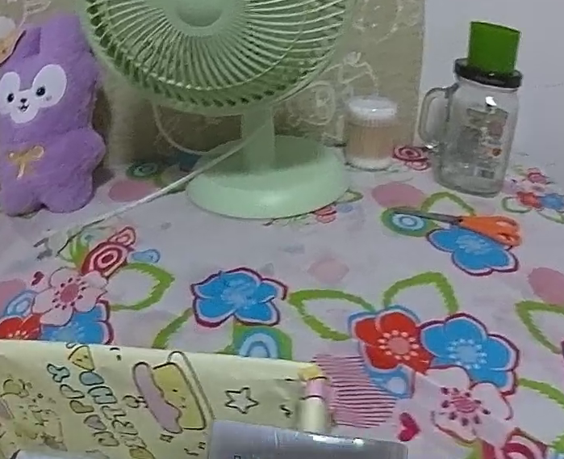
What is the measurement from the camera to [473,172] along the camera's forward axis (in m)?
0.500

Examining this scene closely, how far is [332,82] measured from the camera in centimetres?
59.2

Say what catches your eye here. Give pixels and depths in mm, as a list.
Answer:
- green fan (220, 18): 337 mm
- cotton-swab tub (371, 132): 544 mm
- purple plush (47, 115): 475 mm
- floral tablecloth (462, 293): 373 mm

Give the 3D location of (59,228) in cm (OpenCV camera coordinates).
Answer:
(-23.1, -1.1, 48.6)

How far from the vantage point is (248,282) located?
1.279ft

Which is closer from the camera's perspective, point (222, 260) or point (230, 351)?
point (230, 351)

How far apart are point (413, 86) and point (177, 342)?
0.442 metres

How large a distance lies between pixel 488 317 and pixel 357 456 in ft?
0.946

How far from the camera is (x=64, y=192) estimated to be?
0.504 m

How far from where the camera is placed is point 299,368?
0.614ft

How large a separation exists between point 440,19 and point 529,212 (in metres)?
0.257

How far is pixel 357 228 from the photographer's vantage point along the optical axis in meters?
0.455

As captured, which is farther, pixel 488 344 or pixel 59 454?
pixel 488 344

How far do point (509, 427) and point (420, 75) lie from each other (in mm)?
456

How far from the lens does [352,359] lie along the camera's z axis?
0.311 meters

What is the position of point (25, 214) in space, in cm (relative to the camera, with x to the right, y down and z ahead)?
(-29.2, -3.2, 52.0)

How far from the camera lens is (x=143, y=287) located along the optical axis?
0.387m

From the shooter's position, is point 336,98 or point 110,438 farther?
point 336,98
